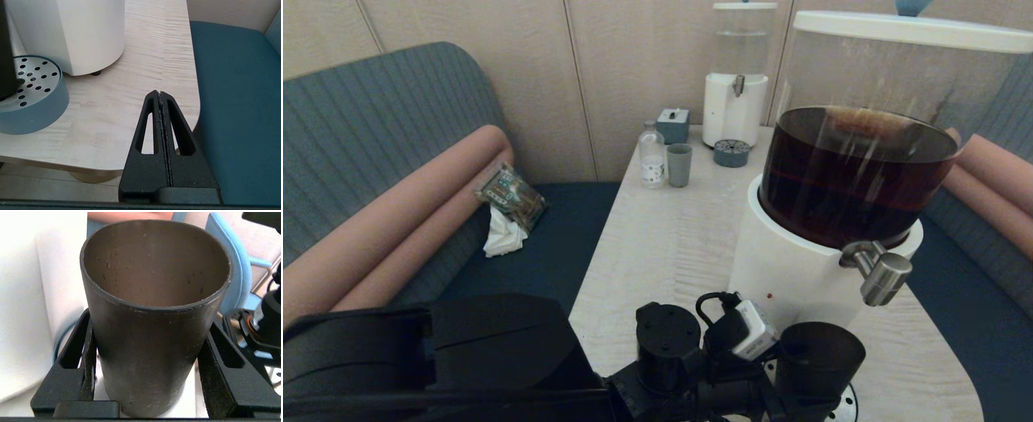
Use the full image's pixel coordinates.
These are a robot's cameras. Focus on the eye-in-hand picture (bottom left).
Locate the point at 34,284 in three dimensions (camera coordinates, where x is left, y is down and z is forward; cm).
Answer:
(6.3, -1.9, 10.9)

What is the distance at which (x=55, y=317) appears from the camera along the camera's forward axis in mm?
149

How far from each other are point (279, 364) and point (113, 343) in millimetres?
360

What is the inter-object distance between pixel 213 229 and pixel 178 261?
27.92 inches

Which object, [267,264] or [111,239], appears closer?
[111,239]

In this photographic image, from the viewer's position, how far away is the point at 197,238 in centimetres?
12.8

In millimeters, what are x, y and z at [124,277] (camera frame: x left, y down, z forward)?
(13, -33, 157)

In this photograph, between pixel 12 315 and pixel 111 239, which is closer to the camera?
pixel 12 315

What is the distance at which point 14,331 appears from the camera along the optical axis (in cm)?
11.6

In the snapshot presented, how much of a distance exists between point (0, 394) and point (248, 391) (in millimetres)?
175

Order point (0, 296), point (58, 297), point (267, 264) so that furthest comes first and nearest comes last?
point (267, 264), point (58, 297), point (0, 296)

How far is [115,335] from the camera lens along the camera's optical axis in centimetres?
10.0

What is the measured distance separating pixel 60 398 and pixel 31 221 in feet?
0.286

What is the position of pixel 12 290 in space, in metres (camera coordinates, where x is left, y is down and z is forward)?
(0.071, -0.014, 0.100)

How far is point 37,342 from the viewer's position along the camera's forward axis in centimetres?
13.9

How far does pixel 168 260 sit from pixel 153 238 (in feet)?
0.066

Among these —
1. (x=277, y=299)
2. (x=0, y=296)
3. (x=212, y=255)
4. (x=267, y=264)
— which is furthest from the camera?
(x=267, y=264)

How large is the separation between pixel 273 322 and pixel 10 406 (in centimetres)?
39.4

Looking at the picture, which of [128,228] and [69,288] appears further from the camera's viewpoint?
[69,288]

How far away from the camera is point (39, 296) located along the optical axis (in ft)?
0.385

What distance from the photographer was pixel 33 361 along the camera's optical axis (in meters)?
0.148

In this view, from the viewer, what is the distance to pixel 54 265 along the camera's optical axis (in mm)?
125

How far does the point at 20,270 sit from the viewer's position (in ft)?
0.320
